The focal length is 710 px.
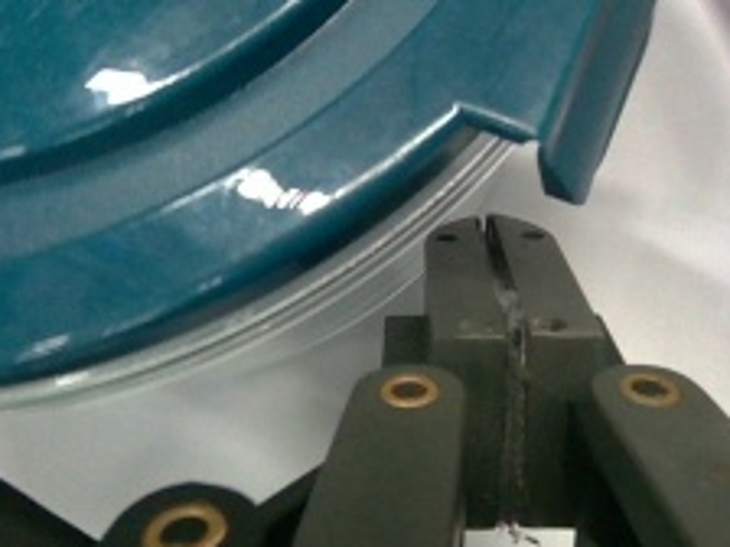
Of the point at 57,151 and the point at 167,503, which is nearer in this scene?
the point at 167,503

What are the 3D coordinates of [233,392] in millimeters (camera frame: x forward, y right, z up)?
(172, -31, -28)

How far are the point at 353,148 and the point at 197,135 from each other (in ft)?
0.066

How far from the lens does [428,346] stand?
0.264ft

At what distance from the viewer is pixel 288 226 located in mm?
79

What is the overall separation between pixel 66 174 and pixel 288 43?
0.102 feet

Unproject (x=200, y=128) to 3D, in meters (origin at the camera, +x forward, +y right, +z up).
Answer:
(0.087, -0.020, 0.018)

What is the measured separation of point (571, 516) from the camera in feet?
0.254

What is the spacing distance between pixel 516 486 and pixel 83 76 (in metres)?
0.071

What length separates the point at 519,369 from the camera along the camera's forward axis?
0.078 m

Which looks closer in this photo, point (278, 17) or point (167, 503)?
point (167, 503)

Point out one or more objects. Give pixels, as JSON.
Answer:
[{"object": "teal lid", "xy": [60, 53]}]

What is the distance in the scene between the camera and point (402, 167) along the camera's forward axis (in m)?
0.079

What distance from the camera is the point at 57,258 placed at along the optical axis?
8.3 cm

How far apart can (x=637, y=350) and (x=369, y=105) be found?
4.50 inches

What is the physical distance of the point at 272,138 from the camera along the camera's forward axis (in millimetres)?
82

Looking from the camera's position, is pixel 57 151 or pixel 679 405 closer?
pixel 679 405

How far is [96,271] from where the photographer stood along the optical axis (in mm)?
82
